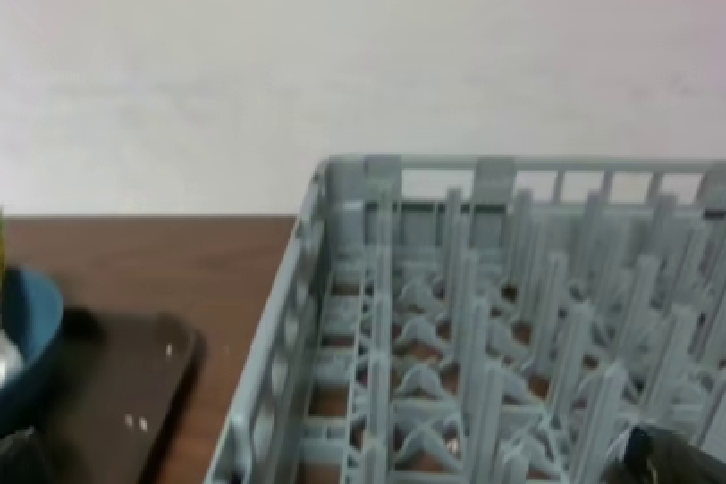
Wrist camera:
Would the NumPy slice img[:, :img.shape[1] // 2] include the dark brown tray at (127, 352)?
yes
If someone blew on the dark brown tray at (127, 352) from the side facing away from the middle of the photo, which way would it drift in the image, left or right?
right
